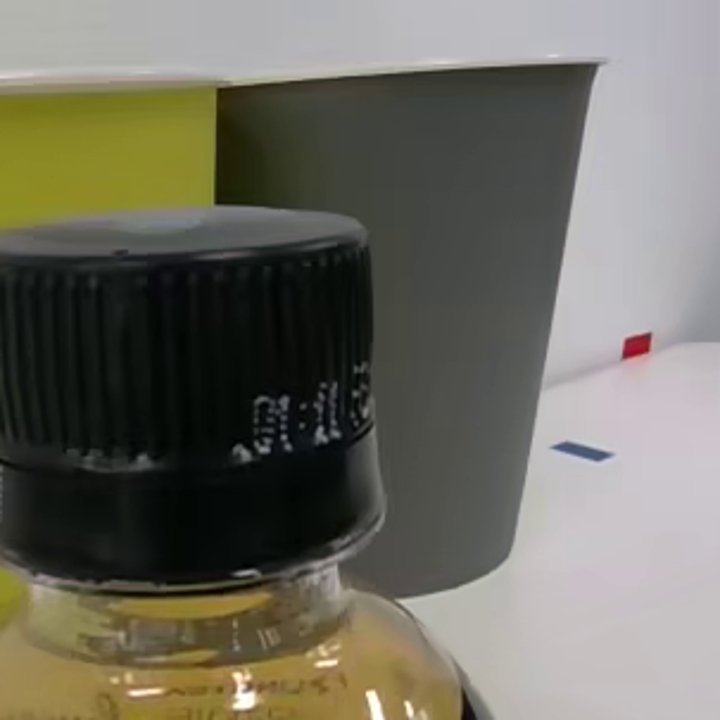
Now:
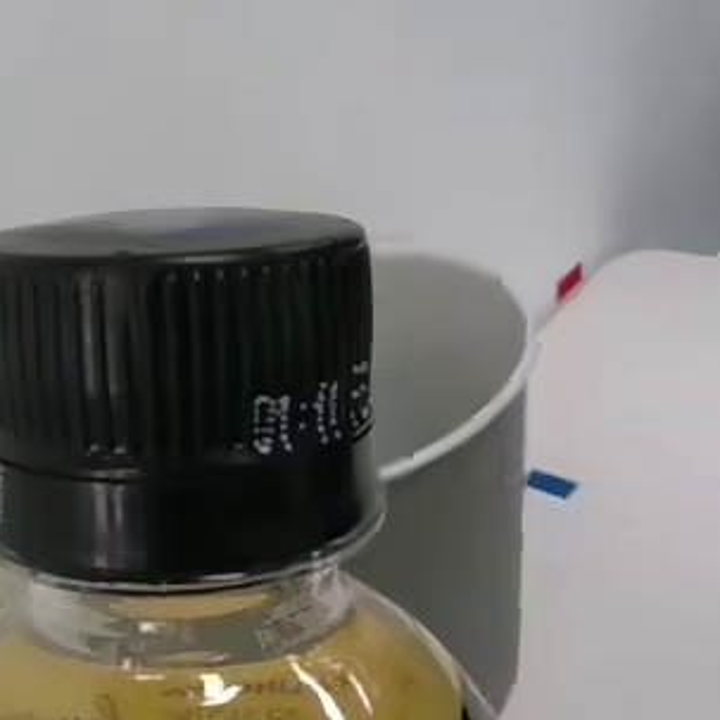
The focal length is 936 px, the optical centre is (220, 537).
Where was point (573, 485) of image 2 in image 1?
[606, 455]
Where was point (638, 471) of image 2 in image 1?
[680, 455]
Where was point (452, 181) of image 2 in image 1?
hidden
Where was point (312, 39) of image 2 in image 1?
out of view
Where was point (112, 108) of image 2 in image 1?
out of view
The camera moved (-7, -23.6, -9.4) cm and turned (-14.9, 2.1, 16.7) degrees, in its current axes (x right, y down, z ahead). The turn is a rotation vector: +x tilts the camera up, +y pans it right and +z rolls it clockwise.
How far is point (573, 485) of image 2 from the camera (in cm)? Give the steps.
Match in image 1: (606, 455)
Lens distortion: small
Corrected for the turn = (606, 455) rotated by (14.9, -2.1, -16.7) degrees = (515, 92)
Shift in y = 92 - 485 = -393 px
Pixels from centre = 92 - 537 = -445 px
Depth = (focal length × move down - pixels from centre × move ahead) / shift = (936 × (-23.6) - (-445) × (-9.4)) / (-393) = (-22089.6 - 4183) / (-393) = -26272.6 / (-393) = 66.9 cm
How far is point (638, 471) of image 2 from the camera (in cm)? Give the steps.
Match in image 1: (680, 455)
Lens distortion: small
Corrected for the turn = (680, 455) rotated by (14.9, -2.1, -16.7) degrees = (590, 69)
Shift in y = 69 - 471 = -402 px
Pixels from centre = 69 - 537 = -468 px
Depth = (focal length × move down - pixels from centre × move ahead) / shift = (936 × (-23.6) - (-468) × (-9.4)) / (-402) = (-22089.6 - 4399.2) / (-402) = -26488.8 / (-402) = 65.9 cm
